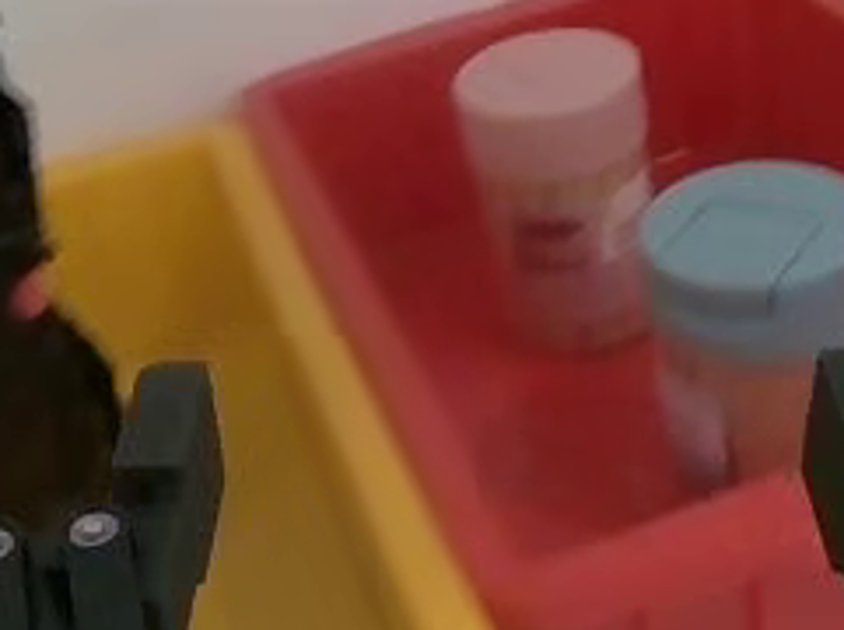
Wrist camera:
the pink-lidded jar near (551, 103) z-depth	36 cm
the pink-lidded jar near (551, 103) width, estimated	5 cm
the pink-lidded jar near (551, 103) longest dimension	9 cm
